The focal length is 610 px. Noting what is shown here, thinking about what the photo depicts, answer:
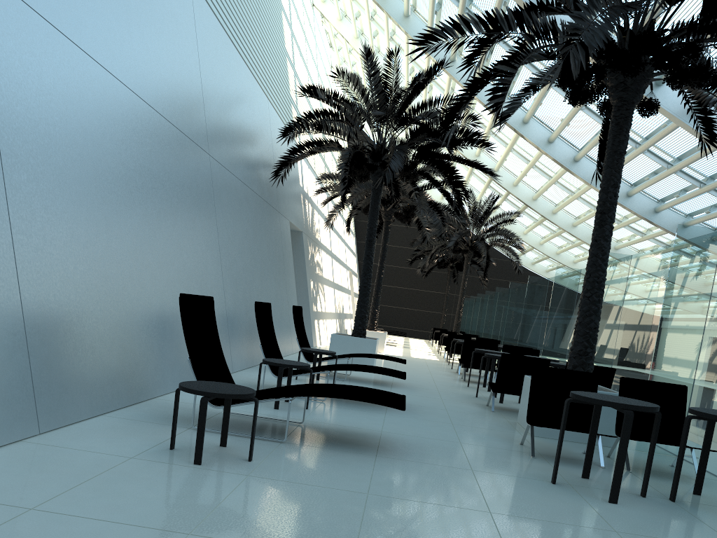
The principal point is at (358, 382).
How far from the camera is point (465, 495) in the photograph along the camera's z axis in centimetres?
437

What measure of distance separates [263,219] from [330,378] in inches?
162

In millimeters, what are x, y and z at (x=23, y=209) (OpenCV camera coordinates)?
(-2464, -1271, 4490)

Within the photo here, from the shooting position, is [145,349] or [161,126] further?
[161,126]

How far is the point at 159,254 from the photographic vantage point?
696 centimetres

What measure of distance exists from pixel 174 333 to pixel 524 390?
14.8 ft

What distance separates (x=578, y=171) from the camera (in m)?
18.4

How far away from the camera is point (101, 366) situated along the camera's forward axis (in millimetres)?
5447

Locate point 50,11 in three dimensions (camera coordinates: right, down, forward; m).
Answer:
(-2.56, -3.08, 5.06)

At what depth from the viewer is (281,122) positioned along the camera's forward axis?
15.4 m

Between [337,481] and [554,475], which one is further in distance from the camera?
[554,475]

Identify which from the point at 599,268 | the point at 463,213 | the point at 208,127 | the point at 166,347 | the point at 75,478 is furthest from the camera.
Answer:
the point at 463,213

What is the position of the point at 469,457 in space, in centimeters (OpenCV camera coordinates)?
(103, 69, 564)

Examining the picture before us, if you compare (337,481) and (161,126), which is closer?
(337,481)

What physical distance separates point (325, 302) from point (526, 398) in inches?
548

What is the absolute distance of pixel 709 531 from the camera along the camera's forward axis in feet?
14.1

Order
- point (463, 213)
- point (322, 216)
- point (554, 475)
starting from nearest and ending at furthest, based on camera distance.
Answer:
point (554, 475) < point (322, 216) < point (463, 213)

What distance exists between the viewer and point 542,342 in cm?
1511

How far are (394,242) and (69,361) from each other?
33.9m

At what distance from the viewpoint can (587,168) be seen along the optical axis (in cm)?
1841

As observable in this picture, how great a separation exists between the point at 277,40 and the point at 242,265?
28.1 feet

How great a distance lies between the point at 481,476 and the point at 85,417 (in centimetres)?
333

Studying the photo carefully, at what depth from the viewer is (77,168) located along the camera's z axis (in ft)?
17.4
